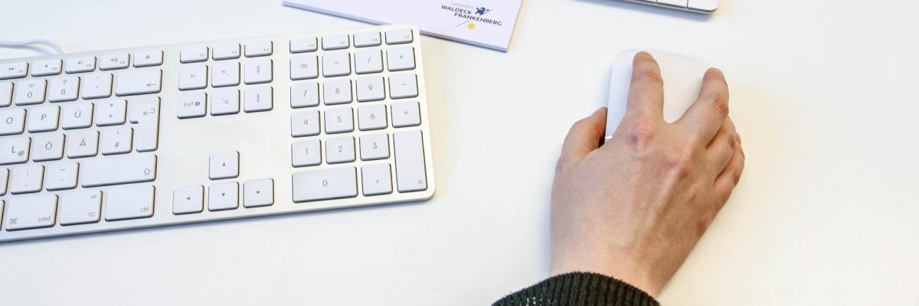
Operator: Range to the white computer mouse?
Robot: ~18.2 inches
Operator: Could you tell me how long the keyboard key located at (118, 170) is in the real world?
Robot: ~1.6 inches
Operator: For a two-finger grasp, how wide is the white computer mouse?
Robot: ~2.2 inches
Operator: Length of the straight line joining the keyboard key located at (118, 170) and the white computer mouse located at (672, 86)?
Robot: ~12.3 inches
